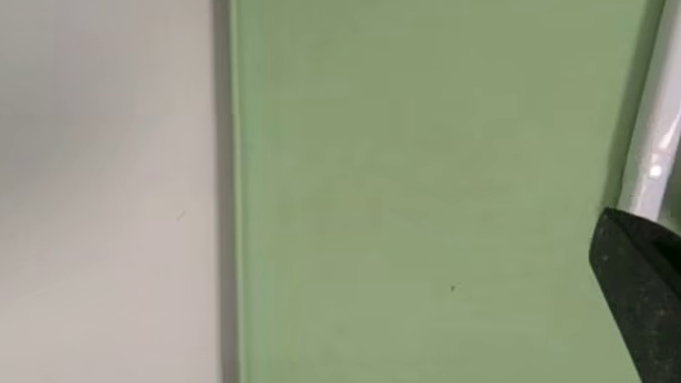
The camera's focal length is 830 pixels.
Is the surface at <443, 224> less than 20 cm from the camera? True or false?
False
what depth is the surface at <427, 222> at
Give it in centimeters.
34.7 cm
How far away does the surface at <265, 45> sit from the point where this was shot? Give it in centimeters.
34.4 cm
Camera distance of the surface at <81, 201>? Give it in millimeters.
327 mm
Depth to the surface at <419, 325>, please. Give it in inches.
13.5 in
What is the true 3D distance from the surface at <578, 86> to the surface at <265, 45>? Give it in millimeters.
130 mm
